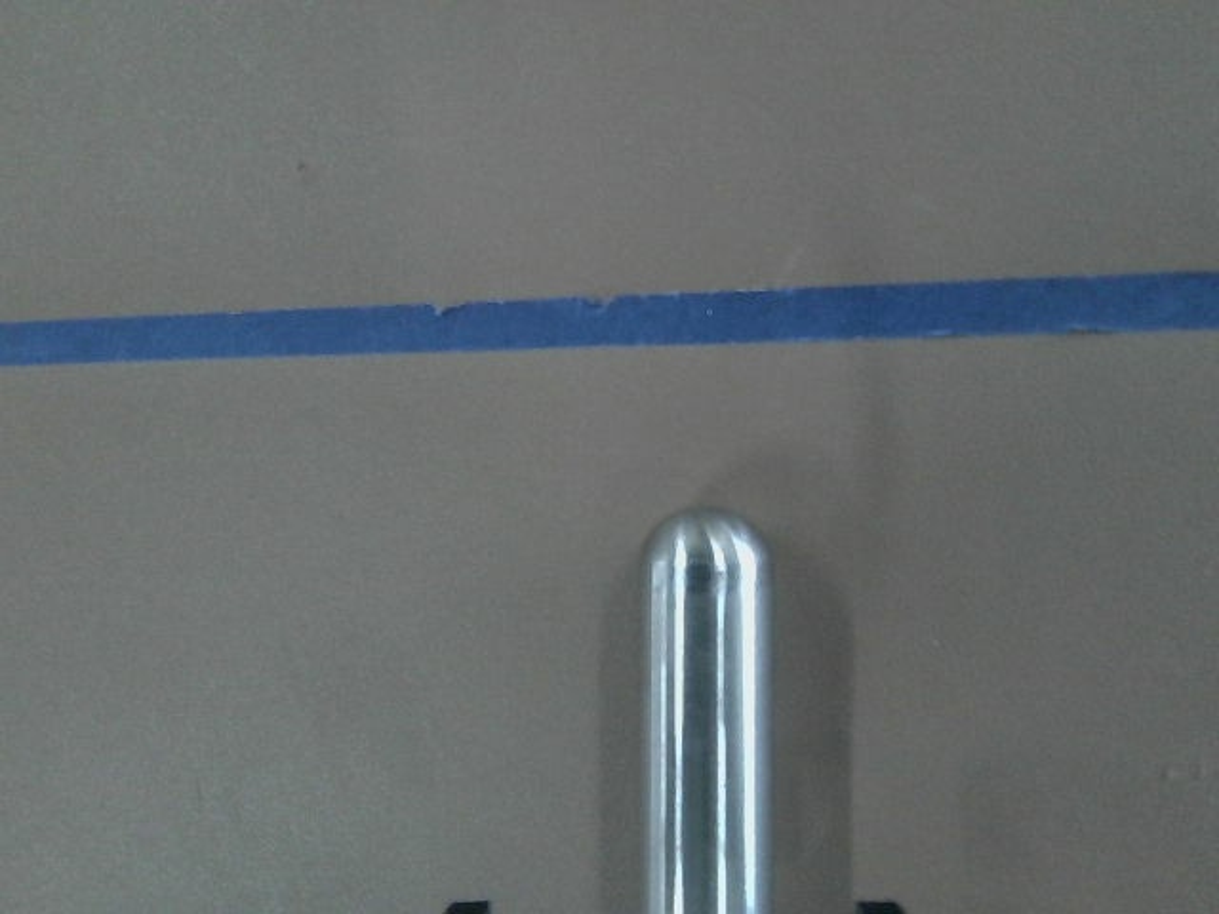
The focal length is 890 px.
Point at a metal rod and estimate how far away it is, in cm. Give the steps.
Pixel: (709, 570)
Edges: (648, 711), (768, 711)
Size in the image = 768 - 648 = 120 px
Physical size ≈ 2.3 cm
Depth = focal length * physical size / size in the image = 890 * 2.3 / 120 = 17.1 cm
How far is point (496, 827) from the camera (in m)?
0.186
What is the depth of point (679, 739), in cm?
16.6
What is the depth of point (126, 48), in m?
0.190
